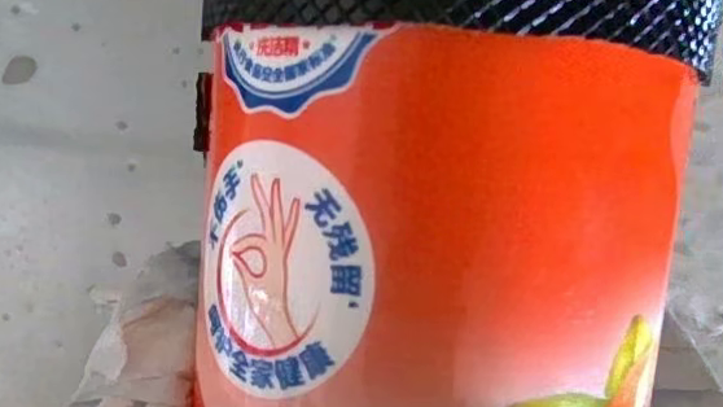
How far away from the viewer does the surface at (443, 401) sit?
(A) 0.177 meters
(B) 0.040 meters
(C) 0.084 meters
(C)
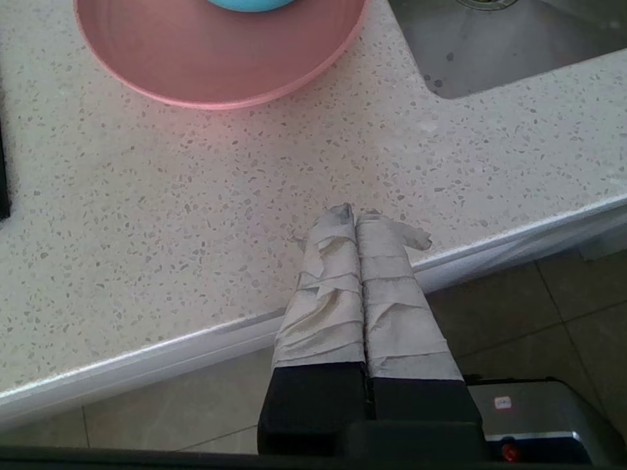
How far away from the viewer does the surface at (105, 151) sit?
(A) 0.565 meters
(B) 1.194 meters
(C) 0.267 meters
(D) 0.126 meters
(C)
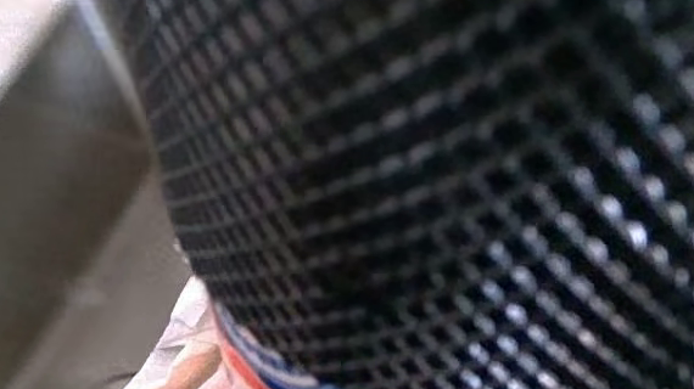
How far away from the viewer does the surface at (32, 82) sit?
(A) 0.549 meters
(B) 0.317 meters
(A)
